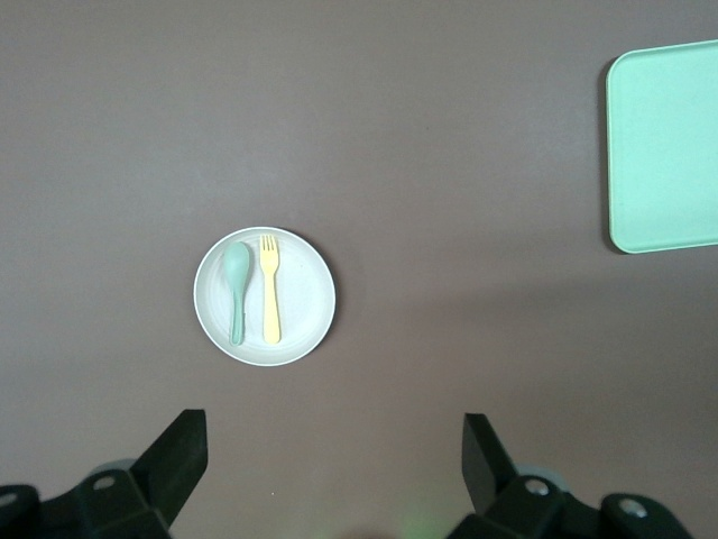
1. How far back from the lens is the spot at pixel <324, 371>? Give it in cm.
64.4 cm
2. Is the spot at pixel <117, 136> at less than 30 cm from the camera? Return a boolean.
false
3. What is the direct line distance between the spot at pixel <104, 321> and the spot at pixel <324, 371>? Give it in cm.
33.3 cm
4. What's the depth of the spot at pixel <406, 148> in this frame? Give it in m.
0.593 m
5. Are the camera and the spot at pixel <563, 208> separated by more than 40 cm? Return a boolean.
true
